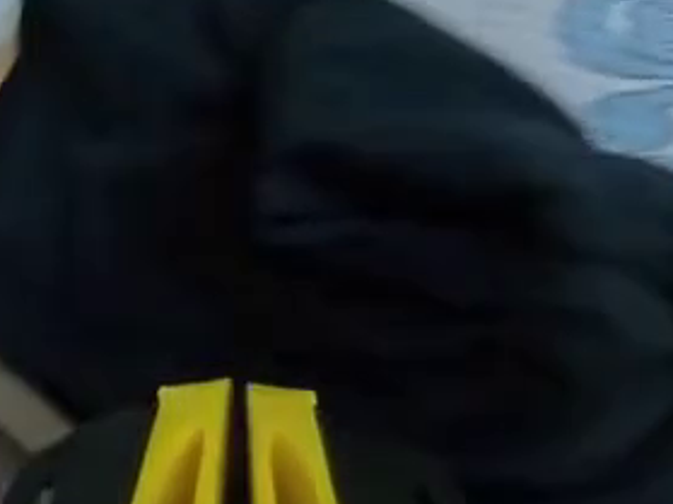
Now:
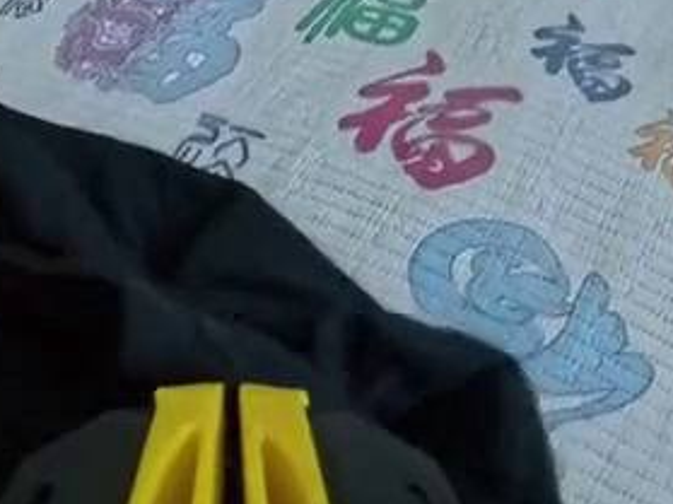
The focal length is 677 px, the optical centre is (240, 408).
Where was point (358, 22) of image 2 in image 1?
out of view
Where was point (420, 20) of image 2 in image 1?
out of view
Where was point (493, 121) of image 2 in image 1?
out of view
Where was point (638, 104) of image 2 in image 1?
out of view
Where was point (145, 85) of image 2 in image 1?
out of view
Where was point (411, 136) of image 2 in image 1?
out of view
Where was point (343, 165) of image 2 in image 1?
out of view
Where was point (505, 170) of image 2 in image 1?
out of view
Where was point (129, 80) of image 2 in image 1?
out of view
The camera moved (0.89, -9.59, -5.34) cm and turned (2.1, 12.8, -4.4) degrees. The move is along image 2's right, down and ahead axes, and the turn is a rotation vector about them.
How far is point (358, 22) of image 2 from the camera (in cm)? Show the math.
Match in image 1: out of view, so can't triangulate
Depth by eye ≈ 48.5 cm
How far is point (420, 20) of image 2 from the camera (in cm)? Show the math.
Match in image 1: out of view, so can't triangulate
Depth by eye ≈ 47.3 cm
